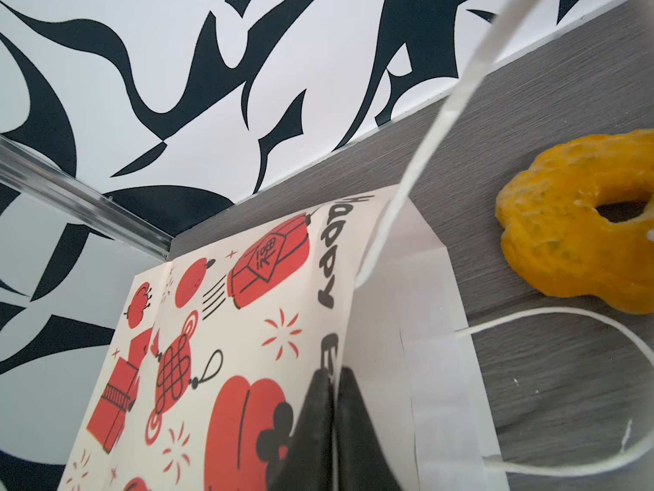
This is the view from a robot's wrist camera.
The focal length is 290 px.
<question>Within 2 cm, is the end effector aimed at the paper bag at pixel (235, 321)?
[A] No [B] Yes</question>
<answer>[A] No</answer>
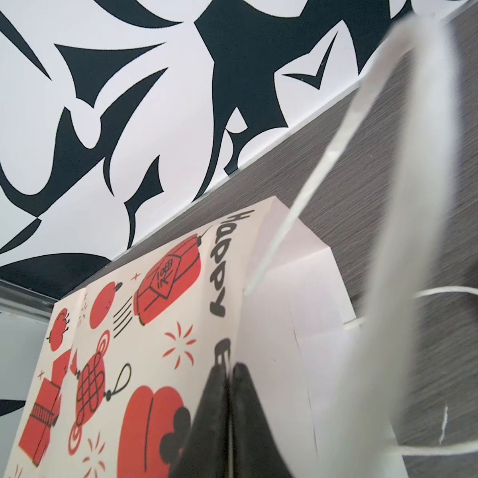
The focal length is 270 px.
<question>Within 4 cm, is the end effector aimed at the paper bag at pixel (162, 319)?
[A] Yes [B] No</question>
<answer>[A] Yes</answer>
